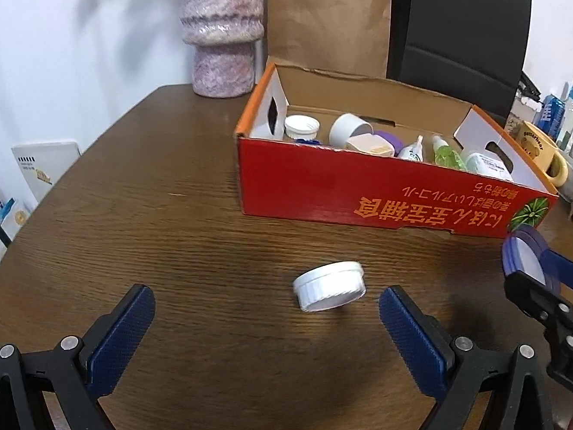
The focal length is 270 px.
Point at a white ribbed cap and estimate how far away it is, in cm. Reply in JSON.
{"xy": [329, 285], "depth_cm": 12.9}
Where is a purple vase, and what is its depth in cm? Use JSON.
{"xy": [221, 20], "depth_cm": 30.4}
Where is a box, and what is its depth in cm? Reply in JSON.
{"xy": [376, 194], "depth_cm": 17.8}
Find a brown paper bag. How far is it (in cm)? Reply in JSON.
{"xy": [329, 12], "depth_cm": 32.4}
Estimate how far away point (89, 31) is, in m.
0.401
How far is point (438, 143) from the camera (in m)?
0.279
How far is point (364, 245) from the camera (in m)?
0.192
